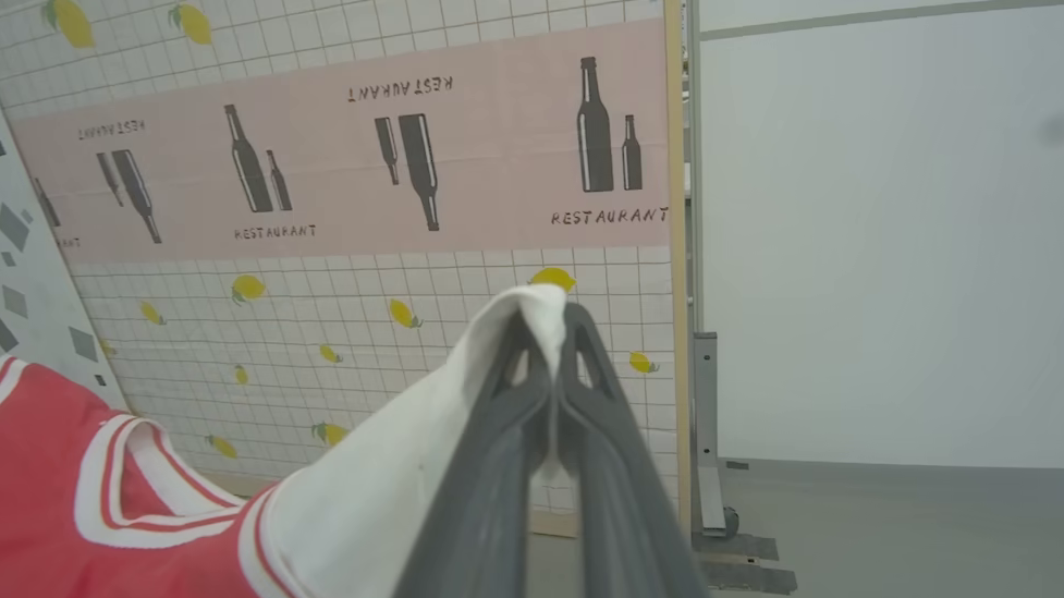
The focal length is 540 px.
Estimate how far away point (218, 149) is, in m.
0.926
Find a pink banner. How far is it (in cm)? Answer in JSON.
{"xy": [477, 146], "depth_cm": 81.6}
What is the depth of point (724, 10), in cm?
84.1
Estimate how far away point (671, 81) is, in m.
0.719
